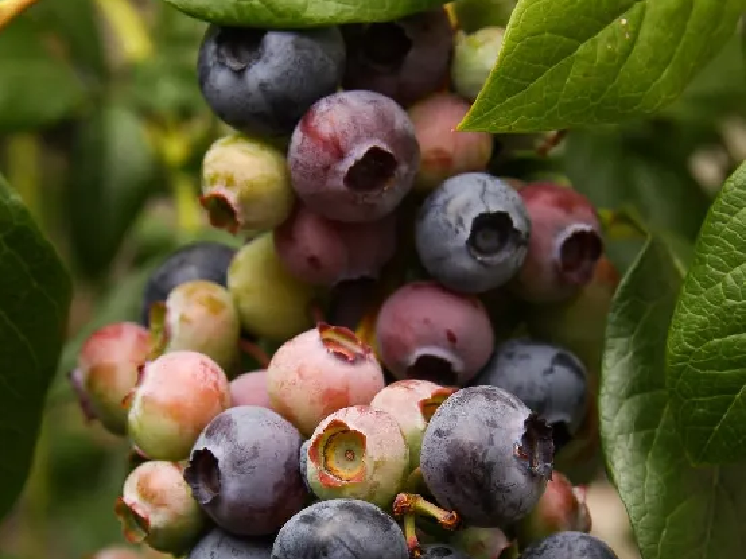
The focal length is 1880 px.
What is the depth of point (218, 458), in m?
0.190
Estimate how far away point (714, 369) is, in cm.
18.8
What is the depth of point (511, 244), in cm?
20.0
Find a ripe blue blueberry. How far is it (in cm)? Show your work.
Position in the image: (268, 74)
Edges: (199, 84), (344, 63)
Size in the image = √((344 - 199)² + (84 - 63)²) = 147 px
Actual size ≈ 1.6 cm
Distance from the camera = focal length × actual size / size in the image = 1880 × 1.6 / 147 = 20.5 cm
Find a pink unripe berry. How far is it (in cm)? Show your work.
Position in the image: (334, 247)
Edges: (276, 247), (395, 248)
Size in the image = √((395 - 276)² + (248 - 247)²) = 119 px
Actual size ≈ 1.3 cm
Distance from the camera = focal length × actual size / size in the image = 1880 × 1.3 / 119 = 20.5 cm
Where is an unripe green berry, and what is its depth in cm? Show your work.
Position in the image: (245, 185)
Edges: (220, 139), (269, 229)
Size in the image = √((269 - 220)² + (229 - 139)²) = 102 px
Actual size ≈ 1.1 cm
Distance from the camera = focal length × actual size / size in the image = 1880 × 1.1 / 102 = 20.3 cm
